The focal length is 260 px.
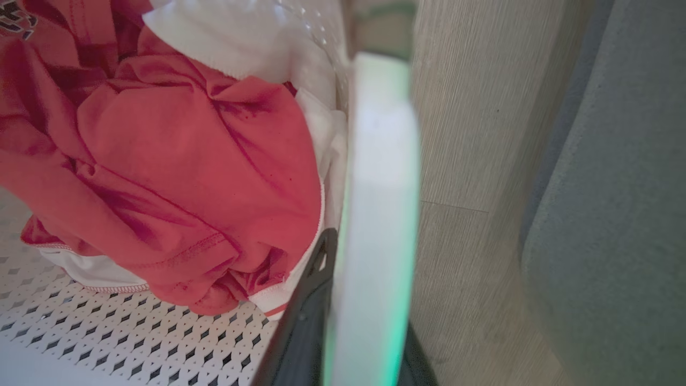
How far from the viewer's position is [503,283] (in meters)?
0.353

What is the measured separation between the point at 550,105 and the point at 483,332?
312 millimetres

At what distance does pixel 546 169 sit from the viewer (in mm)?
199

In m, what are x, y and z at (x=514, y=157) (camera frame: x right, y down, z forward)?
(0.206, -0.041, 0.313)

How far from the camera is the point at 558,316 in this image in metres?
0.165

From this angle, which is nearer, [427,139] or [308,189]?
[308,189]

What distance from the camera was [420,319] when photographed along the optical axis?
380 mm

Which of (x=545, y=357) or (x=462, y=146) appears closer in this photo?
(x=462, y=146)

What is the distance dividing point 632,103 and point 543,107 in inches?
7.08

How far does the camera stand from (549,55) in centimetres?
28.3

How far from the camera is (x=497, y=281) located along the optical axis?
0.353 meters

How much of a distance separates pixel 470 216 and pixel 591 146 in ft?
0.619

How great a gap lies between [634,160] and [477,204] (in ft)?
0.679

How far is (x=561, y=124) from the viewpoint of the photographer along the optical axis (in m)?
0.193

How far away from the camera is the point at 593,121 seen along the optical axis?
0.162 m

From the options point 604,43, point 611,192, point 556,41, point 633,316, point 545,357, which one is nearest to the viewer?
point 633,316

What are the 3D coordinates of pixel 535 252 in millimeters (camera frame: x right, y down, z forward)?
(141, 44, 190)

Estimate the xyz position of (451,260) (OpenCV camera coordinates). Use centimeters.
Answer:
(14.8, 9.2, 35.5)

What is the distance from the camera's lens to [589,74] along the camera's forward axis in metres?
0.172

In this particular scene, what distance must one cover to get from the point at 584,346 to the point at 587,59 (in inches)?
7.33

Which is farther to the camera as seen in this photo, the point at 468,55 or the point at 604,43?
the point at 468,55

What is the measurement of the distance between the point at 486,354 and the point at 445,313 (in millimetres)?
95

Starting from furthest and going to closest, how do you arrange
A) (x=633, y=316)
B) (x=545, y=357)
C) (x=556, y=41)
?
1. (x=545, y=357)
2. (x=556, y=41)
3. (x=633, y=316)
